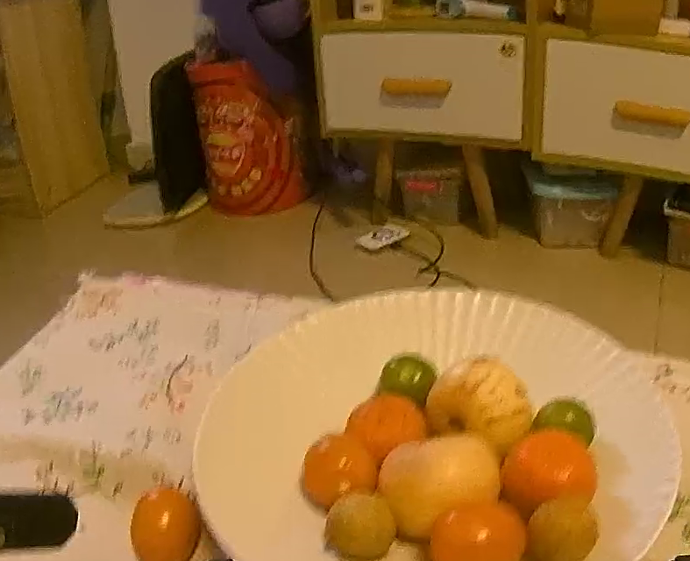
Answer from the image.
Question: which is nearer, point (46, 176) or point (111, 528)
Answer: point (111, 528)

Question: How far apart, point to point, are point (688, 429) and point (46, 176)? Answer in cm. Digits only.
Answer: 174.3

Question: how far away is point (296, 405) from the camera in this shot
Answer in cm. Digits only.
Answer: 31.5

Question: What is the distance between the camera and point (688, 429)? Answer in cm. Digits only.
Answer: 29.3

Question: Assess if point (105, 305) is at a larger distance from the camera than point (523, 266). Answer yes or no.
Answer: no

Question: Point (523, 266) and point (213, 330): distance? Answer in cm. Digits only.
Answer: 78.3

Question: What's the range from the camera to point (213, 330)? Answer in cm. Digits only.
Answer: 42.0

